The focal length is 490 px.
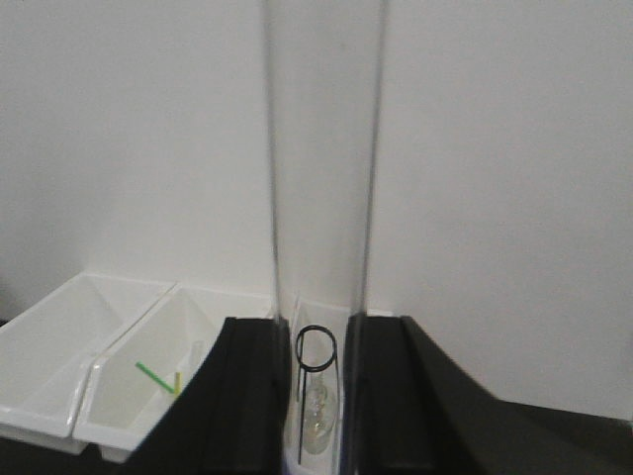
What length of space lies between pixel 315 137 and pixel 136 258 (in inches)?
15.59

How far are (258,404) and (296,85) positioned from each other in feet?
1.749

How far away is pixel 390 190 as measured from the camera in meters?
0.616

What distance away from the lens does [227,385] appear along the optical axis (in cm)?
8.8

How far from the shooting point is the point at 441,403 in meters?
0.076

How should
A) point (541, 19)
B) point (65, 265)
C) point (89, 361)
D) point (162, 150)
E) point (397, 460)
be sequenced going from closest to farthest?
point (397, 460), point (541, 19), point (89, 361), point (162, 150), point (65, 265)

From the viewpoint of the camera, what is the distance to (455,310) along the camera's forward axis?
653 mm

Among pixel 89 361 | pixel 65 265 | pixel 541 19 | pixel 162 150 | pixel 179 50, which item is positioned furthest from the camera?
pixel 65 265

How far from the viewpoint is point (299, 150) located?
583mm

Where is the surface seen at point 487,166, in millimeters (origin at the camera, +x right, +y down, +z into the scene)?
(200, -67, 579)

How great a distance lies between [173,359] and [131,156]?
0.957 ft

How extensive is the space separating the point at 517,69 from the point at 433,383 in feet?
1.741

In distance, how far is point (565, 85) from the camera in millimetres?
530

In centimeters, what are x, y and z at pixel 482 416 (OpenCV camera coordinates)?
(2.4, 2.8, 7.3)

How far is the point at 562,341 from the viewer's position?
63.4 cm

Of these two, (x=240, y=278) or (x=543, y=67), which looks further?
(x=240, y=278)

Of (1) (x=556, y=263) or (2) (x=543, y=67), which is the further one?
(1) (x=556, y=263)

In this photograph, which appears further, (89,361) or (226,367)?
(89,361)

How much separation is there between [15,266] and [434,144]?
684 mm

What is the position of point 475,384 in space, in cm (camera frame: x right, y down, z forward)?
(2.7, 2.7, 8.4)

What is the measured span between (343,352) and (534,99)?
52.1 cm

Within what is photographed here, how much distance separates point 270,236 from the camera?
0.676 metres

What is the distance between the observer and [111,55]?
63.6cm
